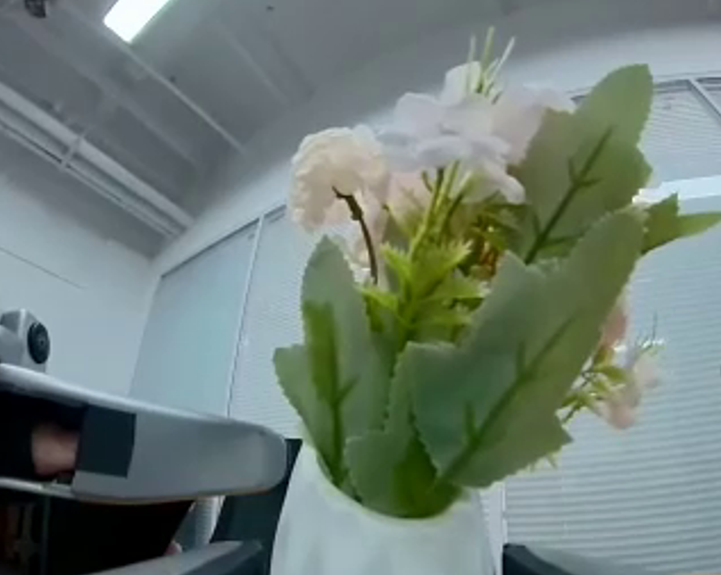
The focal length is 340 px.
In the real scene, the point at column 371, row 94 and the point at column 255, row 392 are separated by 1.87 metres, point to point.
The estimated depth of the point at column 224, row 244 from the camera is 2.14 metres.
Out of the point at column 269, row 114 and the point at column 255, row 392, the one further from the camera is the point at column 269, row 114.
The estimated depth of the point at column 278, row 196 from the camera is 2.03 metres.
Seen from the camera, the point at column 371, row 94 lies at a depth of 2.12 metres.
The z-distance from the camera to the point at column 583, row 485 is 0.63 metres.
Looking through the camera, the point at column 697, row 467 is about 0.51 metres away.
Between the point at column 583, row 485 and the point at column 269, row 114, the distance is 3.14 metres.
